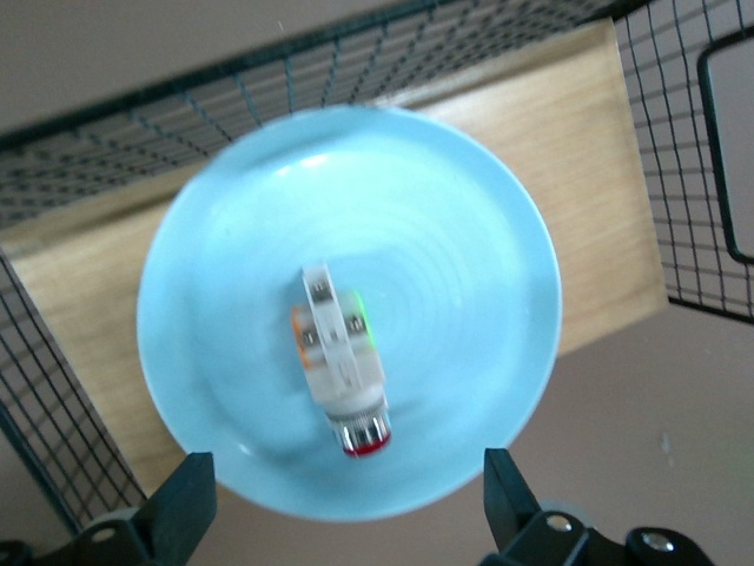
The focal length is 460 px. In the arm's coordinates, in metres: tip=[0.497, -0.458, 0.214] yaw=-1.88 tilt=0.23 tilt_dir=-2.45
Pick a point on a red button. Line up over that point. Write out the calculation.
Red button: pixel (343, 367)
Going straight down, the gripper lands at: (341, 416)
Offset right in the image ≈ 0.003 m
Offset up in the image ≈ 0.021 m
Image right, in the arm's axes = (cos(yaw), sin(yaw)) = (cos(-1.88), sin(-1.88)) = (-0.304, -0.953)
Image up, in the arm's axes = (-sin(yaw), cos(yaw)) = (0.953, -0.304)
Move = offset right * image right + offset up * image up = 0.003 * (-0.304, -0.953) + 0.021 * (0.953, -0.304) = (0.019, -0.009) m
Target = tip + move = (0.497, -0.458) + (0.019, -0.009) = (0.516, -0.467) m
Distance to move = sqrt(0.019^2 + (-0.009)^2) = 0.021 m
Already lined up (within 0.02 m)? 0.021 >= 0.02, so no
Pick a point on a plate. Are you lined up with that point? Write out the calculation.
Plate: pixel (460, 225)
Going straight down, the gripper lands at: (341, 416)
Offset right in the image ≈ 0.063 m
Offset up in the image ≈ 0.078 m
Image right, in the arm's axes = (cos(yaw), sin(yaw)) = (cos(-1.88), sin(-1.88)) = (-0.304, -0.953)
Image up, in the arm's axes = (-sin(yaw), cos(yaw)) = (0.953, -0.304)
Move = offset right * image right + offset up * image up = 0.063 * (-0.304, -0.953) + 0.078 * (0.953, -0.304) = (0.055, -0.084) m
Target = tip + move = (0.497, -0.458) + (0.055, -0.084) = (0.552, -0.542) m
Distance to move = sqrt(0.055^2 + (-0.084)^2) = 0.100 m
Lined up (within 0.02 m)? 0.100 >= 0.02, so no
